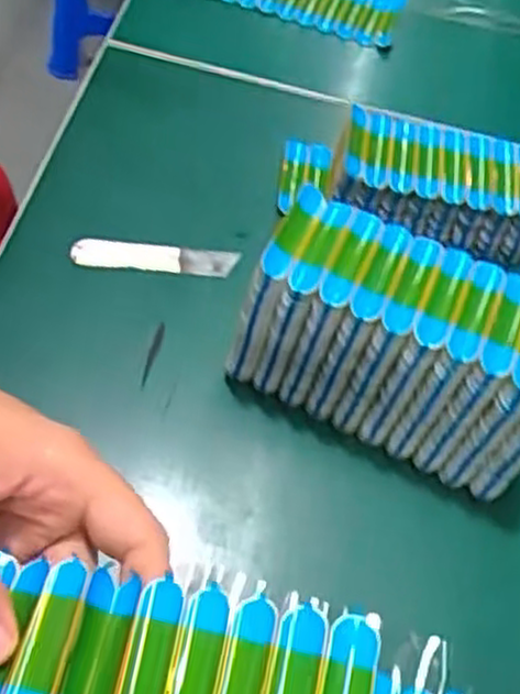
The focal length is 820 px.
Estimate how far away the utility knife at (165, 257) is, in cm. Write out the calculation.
Edges: (69, 251), (237, 264)
Actual size across the view ≈ 10.0 cm
Apparent size = √((237 − 69)² + (264 − 251)²) = 169 px
Distance = focal length × actual size ÷ apparent size = 820 × 10.0 ÷ 169 = 48.5 cm
